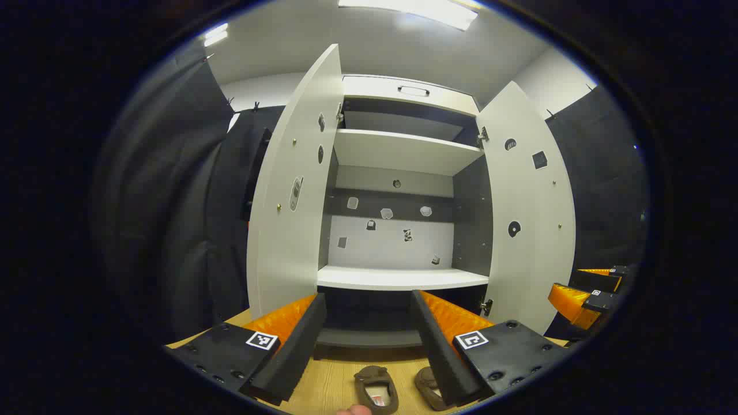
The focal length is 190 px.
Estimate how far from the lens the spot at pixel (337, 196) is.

728 mm

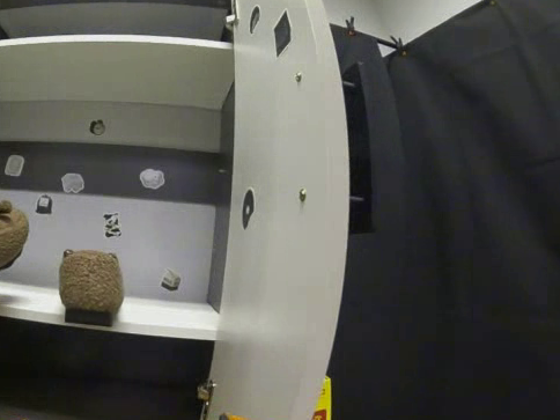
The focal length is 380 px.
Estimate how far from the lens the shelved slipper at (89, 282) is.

338 mm

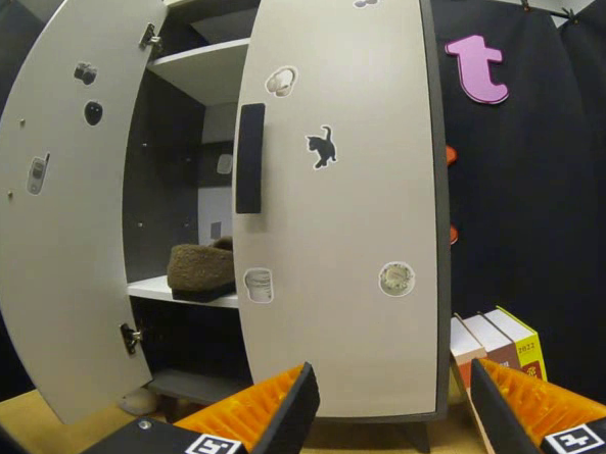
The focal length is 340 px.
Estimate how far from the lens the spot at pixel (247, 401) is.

117 mm

